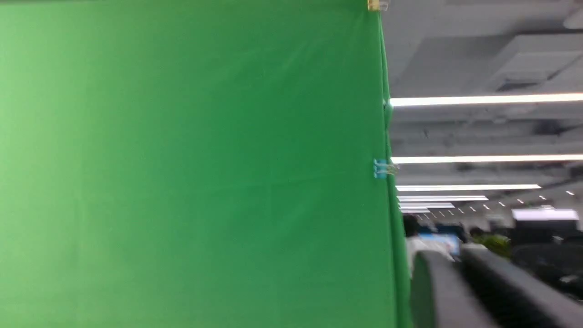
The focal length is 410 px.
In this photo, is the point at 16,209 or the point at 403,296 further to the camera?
the point at 16,209

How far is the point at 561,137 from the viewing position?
4.490 metres

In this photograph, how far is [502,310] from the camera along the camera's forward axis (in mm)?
90

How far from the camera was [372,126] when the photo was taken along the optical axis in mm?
676

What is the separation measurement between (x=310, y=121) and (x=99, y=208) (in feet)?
1.303

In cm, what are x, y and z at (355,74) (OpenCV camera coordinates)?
(9.4, -16.3, 69.4)

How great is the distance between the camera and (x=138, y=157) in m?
0.730

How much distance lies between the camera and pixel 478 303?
9.9 cm

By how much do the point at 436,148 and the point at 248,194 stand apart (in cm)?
418.7

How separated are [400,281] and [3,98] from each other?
2.507ft

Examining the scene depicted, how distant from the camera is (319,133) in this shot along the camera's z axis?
0.687 metres

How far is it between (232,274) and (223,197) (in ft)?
0.420

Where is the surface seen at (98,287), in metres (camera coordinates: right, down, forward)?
(-0.339, 0.195, 0.698)

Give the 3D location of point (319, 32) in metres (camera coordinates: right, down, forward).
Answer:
(0.033, -0.241, 0.715)

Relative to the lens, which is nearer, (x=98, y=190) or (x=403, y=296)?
(x=403, y=296)

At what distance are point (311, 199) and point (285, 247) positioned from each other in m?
0.087

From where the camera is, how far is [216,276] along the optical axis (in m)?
0.679

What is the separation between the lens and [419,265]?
105 millimetres

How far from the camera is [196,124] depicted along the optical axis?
726 millimetres

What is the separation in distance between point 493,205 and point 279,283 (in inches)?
204.84
